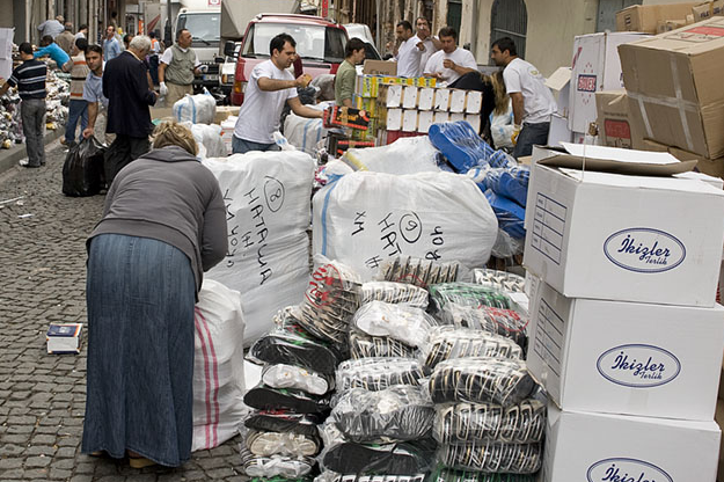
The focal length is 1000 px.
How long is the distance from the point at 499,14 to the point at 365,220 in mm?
10455

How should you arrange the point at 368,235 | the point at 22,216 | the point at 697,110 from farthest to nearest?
the point at 22,216, the point at 368,235, the point at 697,110

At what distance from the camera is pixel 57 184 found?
1150 cm

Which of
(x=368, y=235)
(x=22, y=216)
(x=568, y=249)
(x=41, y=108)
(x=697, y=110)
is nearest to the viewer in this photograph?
(x=568, y=249)

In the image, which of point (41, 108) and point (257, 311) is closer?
point (257, 311)

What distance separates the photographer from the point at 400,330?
4.24m

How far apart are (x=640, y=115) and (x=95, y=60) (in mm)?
8167

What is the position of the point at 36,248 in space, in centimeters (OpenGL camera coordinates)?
(-284, -7, -854)

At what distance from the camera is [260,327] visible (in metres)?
6.04

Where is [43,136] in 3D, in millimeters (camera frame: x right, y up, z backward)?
(-4396, 1437, -13402)

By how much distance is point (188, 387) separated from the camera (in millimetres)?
4584

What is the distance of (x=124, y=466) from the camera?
4.67m

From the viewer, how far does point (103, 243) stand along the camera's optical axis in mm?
4375

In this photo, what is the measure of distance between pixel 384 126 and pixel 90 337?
16.0 ft

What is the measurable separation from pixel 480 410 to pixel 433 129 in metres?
3.71

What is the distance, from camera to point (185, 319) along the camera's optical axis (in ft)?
14.7

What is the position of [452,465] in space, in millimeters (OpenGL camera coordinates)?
(305, -766, -3543)

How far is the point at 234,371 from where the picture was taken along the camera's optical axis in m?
4.96

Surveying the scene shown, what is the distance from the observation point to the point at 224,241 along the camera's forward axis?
4.77m

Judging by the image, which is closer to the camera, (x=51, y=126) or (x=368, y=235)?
(x=368, y=235)

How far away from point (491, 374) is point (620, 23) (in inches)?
158

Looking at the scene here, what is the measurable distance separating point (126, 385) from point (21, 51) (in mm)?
9089
